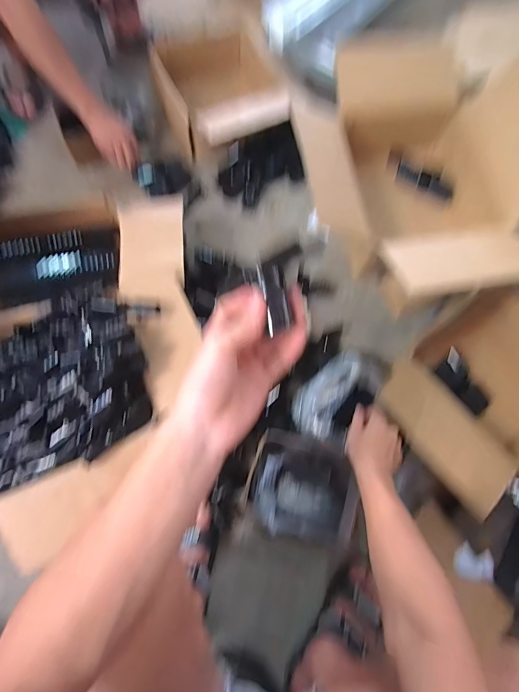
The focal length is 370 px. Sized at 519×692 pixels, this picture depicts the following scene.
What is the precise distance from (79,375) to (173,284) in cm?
25.9

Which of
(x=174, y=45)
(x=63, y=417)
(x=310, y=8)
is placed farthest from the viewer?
(x=174, y=45)

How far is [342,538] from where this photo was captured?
663 millimetres

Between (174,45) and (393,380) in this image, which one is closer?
(393,380)

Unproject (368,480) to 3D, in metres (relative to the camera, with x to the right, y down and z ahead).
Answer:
(0.159, 0.197, 0.534)

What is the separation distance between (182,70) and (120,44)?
0.243m

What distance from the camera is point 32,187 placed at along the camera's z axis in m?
1.019

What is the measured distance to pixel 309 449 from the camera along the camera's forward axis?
0.715 m

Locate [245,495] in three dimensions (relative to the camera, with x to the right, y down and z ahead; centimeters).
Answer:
(-2.7, 28.2, 68.8)

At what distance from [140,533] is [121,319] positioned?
488 mm

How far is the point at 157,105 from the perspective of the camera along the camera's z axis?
3.567 feet

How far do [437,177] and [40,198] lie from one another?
105.5 centimetres

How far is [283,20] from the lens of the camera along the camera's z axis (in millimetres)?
961

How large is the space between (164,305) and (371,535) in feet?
1.731

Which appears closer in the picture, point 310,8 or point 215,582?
point 215,582

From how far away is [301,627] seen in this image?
0.661 metres

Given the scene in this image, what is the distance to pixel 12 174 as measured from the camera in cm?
101.5

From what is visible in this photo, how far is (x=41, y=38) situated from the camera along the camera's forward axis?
81.4cm

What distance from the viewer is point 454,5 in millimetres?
1199

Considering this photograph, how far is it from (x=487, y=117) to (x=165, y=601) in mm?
941

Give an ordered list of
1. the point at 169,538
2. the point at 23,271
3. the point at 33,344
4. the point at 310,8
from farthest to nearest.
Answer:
the point at 310,8, the point at 23,271, the point at 33,344, the point at 169,538

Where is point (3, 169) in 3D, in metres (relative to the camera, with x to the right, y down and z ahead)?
(-0.720, -0.494, 1.026)
